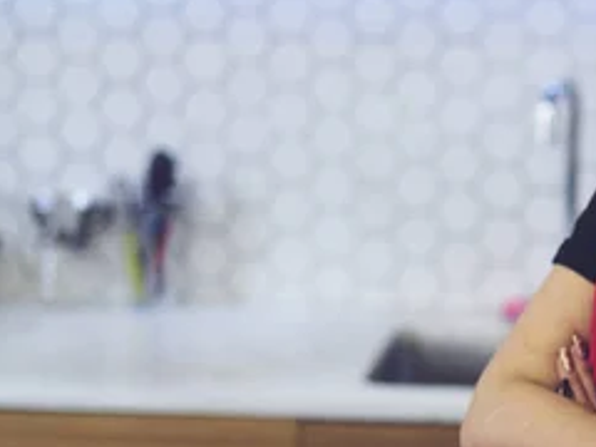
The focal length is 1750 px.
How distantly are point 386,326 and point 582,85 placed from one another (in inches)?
21.9

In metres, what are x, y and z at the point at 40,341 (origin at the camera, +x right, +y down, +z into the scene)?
(-0.43, 0.20, 2.97)

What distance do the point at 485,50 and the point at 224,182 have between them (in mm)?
536

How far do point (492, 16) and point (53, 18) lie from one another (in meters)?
0.80

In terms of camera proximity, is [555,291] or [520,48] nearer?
[555,291]

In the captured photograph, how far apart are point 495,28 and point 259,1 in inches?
16.9

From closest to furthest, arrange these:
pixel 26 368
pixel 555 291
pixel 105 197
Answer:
1. pixel 555 291
2. pixel 26 368
3. pixel 105 197

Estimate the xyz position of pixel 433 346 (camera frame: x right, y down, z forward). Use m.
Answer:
(0.24, 0.22, 3.08)

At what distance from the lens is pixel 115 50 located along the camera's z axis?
3.24m

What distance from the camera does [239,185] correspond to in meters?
3.23

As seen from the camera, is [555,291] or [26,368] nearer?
[555,291]

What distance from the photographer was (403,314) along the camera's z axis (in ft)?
10.4

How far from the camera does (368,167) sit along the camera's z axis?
10.5ft

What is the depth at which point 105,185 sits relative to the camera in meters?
3.28

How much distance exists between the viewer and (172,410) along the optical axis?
8.60 ft

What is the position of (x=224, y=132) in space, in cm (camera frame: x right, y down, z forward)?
(-13, -17, 322)

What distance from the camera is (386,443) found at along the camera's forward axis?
2574 millimetres

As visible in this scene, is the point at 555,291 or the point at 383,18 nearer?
the point at 555,291

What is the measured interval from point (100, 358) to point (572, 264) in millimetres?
1101

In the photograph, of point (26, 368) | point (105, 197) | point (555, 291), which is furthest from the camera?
point (105, 197)

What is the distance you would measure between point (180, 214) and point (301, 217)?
0.73ft

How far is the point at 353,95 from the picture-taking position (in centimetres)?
317

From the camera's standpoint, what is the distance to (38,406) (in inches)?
104
